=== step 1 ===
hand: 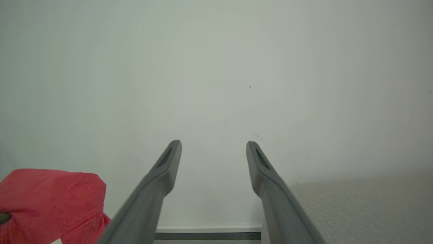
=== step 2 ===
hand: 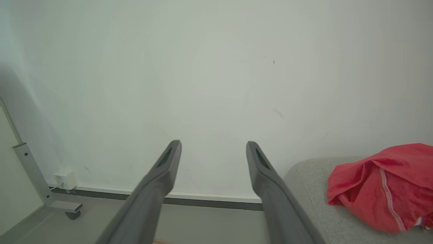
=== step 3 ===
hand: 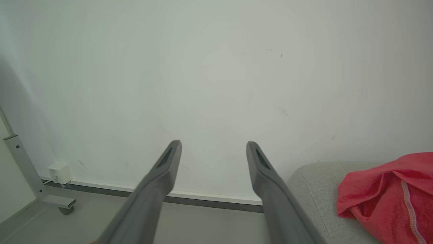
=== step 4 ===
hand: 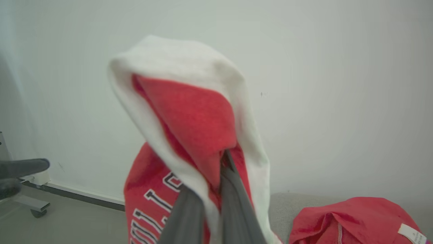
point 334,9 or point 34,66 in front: Point 334,9
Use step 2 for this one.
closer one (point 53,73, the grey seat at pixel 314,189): The grey seat at pixel 314,189
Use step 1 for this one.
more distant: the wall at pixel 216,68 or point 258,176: The wall at pixel 216,68
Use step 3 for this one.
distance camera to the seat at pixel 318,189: 339 mm
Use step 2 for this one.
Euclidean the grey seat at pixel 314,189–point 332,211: 65 mm
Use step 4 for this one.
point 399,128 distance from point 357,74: 219 mm
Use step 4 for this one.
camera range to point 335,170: 549 mm
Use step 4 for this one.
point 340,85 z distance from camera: 473 mm
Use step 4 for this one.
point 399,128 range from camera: 473 mm
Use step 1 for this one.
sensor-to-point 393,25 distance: 415 mm
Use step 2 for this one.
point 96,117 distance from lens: 691 mm
